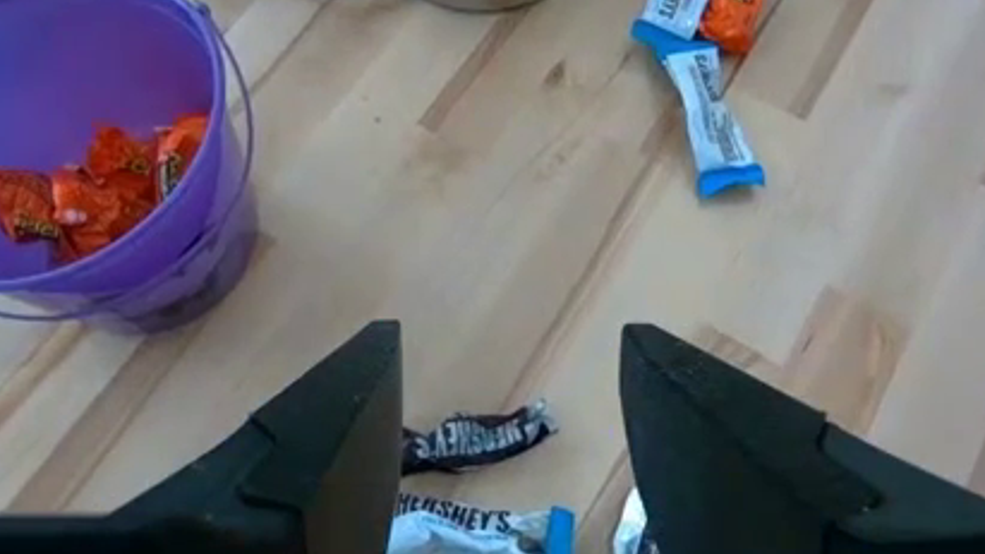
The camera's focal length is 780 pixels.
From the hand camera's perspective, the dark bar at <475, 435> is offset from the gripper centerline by 14.7 centimeters down.
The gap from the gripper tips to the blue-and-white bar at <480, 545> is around 22.9 centimeters.
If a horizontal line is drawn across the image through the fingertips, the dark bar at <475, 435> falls below it.
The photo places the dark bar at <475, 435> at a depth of 33.7 centimeters.
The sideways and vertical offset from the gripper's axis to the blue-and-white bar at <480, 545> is 0.4 centimeters right and 17.2 centimeters down.
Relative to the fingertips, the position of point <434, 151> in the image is higher.
